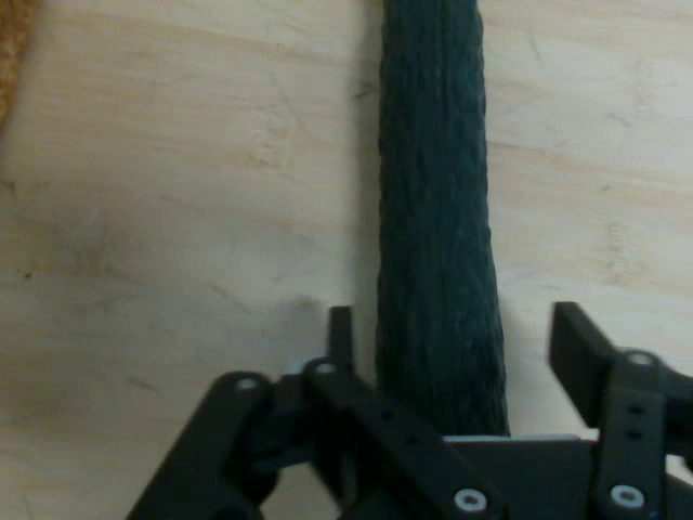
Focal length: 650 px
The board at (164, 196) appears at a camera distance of 21.3 centimeters.
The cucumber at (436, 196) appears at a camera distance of 19.7 centimeters.
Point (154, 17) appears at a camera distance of 23.0 centimeters.
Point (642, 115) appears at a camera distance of 24.3 centimeters.
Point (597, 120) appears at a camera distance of 24.0 centimeters.
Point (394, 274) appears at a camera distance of 19.4 centimeters.
